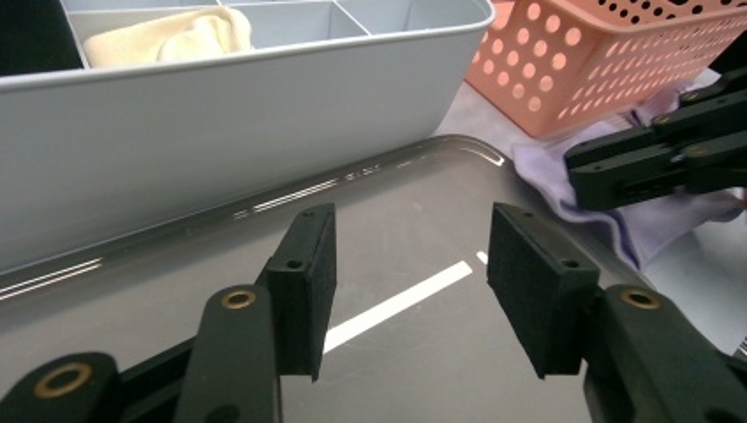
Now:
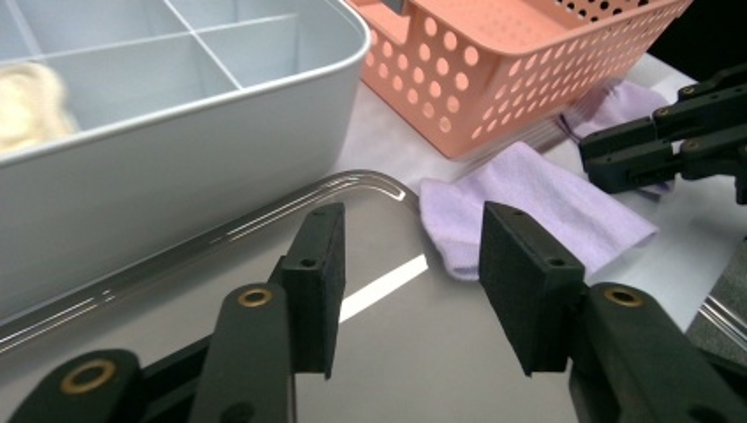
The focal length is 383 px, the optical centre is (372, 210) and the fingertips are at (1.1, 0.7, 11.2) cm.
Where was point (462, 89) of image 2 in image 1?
[558, 68]
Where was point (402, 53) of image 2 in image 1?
[498, 38]
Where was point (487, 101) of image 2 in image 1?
[580, 81]
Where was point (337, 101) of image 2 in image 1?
[453, 63]
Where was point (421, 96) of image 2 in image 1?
[513, 77]
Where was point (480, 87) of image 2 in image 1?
[577, 66]
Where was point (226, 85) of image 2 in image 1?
[356, 32]
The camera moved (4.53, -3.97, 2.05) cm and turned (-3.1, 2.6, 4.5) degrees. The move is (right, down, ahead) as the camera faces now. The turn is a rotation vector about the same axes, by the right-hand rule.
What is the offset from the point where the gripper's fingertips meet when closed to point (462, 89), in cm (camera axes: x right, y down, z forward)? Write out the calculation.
Same point in image 1: (558, 68)
Lens distortion: small
Without the rotation = (558, 68) rotated by (3.1, -2.6, -4.5) degrees = (528, 33)
Shift in x = 528 - 462 = 66 px
Pixels from centre = 528 - 372 = 156 px
Depth = (focal length × move right - pixels from centre × move ahead) / shift = (383 × 4.53 - 156 × 2.05) / 66 = (1734.99 - 319.8) / 66 = 1415.19 / 66 = 21.4 cm
Right of the camera = (x - centre x) × depth / focal length = (462 - 372) × 21.4 / 383 = 5.0 cm
Down from the camera = (y - centre y) × depth / focal length = (89 - 210) × 21.4 / 383 = -6.8 cm
From the fingertips = (right, down, depth) - fingertips = (5.0, -6.8, 21.4) - (1.1, 0.7, 11.2) = (3.9, -7.5, 10.2) cm
Is that point where the fingertips would close? no
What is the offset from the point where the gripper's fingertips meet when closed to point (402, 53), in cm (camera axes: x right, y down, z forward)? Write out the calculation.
Same point in image 1: (498, 38)
Lens distortion: small
Without the rotation = (498, 38) rotated by (3.1, -2.6, -4.5) degrees = (467, 6)
Shift in x = 467 - 402 = 65 px
Pixels from centre = 467 - 372 = 95 px
Depth = (focal length × move right - pixels from centre × move ahead) / shift = (383 × 4.53 - 95 × 2.05) / 65 = (1734.99 - 194.75) / 65 = 1540.24 / 65 = 23.7 cm
Right of the camera = (x - centre x) × depth / focal length = (402 - 372) × 23.7 / 383 = 1.9 cm
Down from the camera = (y - centre y) × depth / focal length = (53 - 210) × 23.7 / 383 = -9.7 cm
From the fingertips = (right, down, depth) - fingertips = (1.9, -9.7, 23.7) - (1.1, 0.7, 11.2) = (0.8, -10.4, 12.5) cm
Is that point where the fingertips would close? no
